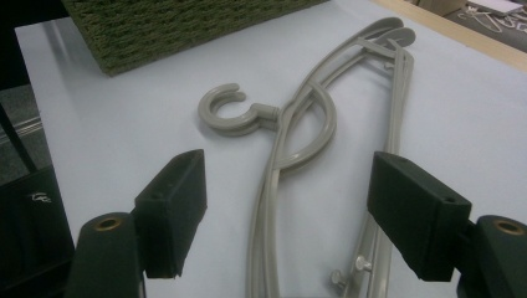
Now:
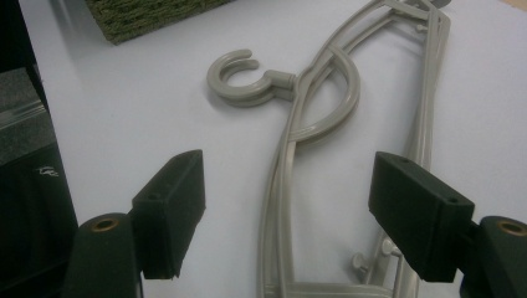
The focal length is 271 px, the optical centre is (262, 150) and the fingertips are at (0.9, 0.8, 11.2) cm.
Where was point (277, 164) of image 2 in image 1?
[264, 188]
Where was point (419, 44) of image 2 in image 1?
[388, 78]
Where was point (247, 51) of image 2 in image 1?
[235, 85]
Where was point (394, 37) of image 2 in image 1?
[367, 72]
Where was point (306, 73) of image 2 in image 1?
[288, 106]
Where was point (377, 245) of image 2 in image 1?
[352, 262]
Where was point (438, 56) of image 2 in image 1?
[404, 90]
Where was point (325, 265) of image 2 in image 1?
[307, 282]
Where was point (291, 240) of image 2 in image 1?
[276, 259]
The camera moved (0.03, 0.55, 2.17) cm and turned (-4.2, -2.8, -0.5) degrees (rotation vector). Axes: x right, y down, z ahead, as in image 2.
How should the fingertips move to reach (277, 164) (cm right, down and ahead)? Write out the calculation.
Same point in image 1: (264, 188)
Lens distortion: small
Without the rotation = (264, 188) rotated by (4.2, 2.8, 0.5) degrees = (277, 168)
Shift in y = 168 - 164 = 4 px, too small to triangulate
Depth by eye ≈ 19.8 cm
Right of the camera = (x - centre x) × depth / focal length = (277 - 262) × 19.8 / 271 = 1.1 cm
Down from the camera = (y - centre y) × depth / focal length = (164 - 150) × 19.8 / 271 = 1.0 cm
Offset = (right, down, depth) - fingertips = (1.1, 1.0, 19.8) - (0.9, 0.8, 11.2) = (0.2, 0.2, 8.6) cm
Would the fingertips close on that exact spot? no
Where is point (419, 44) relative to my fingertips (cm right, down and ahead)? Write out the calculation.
Same point in image 1: (388, 78)
Lens distortion: small
Without the rotation = (388, 78) rotated by (4.2, 2.8, 0.5) degrees = (408, 55)
Shift in x = 408 - 419 = -11 px
Pixels from centre = 408 - 262 = 146 px
Depth = (focal length × move right - pixels from centre × move ahead) / shift = (271 × 0.03 - 146 × 2.17) / (-11) = (8.13 - 316.82) / (-11) = -308.69 / (-11) = 28.1 cm
Right of the camera ≈ 16.5 cm
Down from the camera ≈ -11.1 cm
Offset = (right, down, depth) - fingertips = (16.5, -11.1, 28.1) - (0.9, 0.8, 11.2) = (15.6, -11.9, 16.9) cm
Would the fingertips close on that exact spot? no
